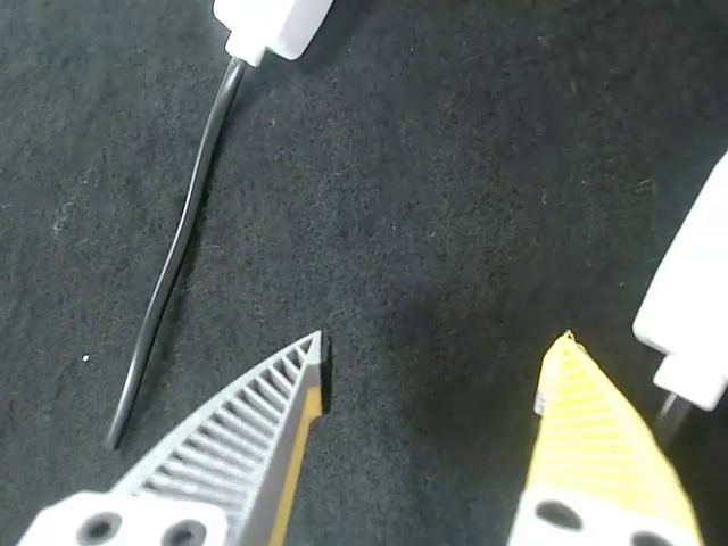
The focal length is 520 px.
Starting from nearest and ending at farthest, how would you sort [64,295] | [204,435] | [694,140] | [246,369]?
[204,435]
[694,140]
[246,369]
[64,295]

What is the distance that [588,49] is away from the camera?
5.62 inches

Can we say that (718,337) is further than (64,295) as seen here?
No

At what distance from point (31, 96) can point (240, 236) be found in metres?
0.122

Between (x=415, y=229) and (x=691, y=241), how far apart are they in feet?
0.221

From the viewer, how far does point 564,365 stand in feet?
0.340

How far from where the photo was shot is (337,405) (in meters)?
0.152

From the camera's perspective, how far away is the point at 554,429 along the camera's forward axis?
88 mm

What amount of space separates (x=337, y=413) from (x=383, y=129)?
8.7cm

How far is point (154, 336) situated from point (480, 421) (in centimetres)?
10.9

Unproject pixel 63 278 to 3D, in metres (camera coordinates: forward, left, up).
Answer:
(0.194, 0.108, -0.004)

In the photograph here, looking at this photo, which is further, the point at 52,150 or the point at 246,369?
the point at 52,150

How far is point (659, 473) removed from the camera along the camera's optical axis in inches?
2.94

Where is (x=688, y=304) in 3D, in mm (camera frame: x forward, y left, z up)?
(113, -73, -8)

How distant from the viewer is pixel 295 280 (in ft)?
0.533

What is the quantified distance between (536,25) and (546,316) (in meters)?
0.083

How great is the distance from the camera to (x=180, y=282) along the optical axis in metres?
0.176

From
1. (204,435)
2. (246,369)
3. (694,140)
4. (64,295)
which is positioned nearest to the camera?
(204,435)

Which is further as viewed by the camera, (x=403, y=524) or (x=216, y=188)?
(x=216, y=188)

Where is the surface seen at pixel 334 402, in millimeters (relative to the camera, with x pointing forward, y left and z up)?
(152, 5, -40)

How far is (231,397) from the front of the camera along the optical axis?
0.102m

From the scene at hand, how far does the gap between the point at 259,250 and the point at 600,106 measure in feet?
0.353

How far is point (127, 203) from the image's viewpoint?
18.9 centimetres
